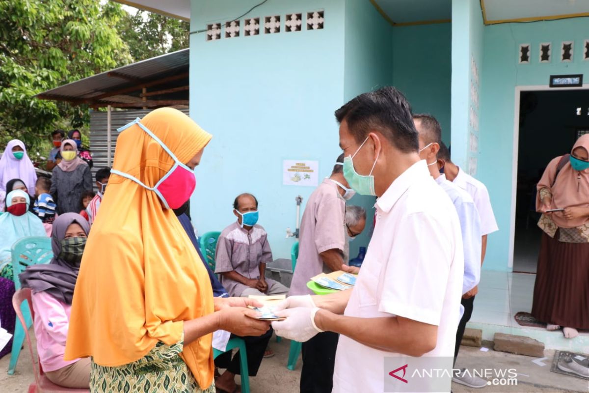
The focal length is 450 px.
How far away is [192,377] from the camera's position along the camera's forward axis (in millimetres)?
1941

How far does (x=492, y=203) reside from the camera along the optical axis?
6.57 m

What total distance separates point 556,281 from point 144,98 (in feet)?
23.5

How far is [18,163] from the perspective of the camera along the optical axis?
7.19 meters

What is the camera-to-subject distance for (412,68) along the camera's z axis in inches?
282

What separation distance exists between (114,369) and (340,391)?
91 cm

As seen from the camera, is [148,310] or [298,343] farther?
[298,343]

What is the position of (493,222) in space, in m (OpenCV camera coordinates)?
(1.67, 0.22, 3.82)

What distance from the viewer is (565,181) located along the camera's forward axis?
4.61 meters

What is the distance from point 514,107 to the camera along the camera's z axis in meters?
6.39

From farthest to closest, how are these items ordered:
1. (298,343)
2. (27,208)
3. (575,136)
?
(575,136)
(27,208)
(298,343)

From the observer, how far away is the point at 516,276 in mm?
6477

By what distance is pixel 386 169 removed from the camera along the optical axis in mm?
1486

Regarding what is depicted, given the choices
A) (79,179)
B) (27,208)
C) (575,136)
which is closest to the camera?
(27,208)

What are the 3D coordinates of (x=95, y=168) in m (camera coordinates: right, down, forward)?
(-3.91, -0.55, 8.96)

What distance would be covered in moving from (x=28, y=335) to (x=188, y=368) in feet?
5.03

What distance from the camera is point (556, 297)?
15.0 ft

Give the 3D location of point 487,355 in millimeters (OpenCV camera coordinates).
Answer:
(1882, 1547, 4434)

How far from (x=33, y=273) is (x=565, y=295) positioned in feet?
15.4

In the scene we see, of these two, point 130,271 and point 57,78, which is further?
point 57,78

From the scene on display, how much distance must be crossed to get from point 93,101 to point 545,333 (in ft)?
27.5

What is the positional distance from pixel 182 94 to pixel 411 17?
13.4ft

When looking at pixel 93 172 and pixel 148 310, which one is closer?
pixel 148 310
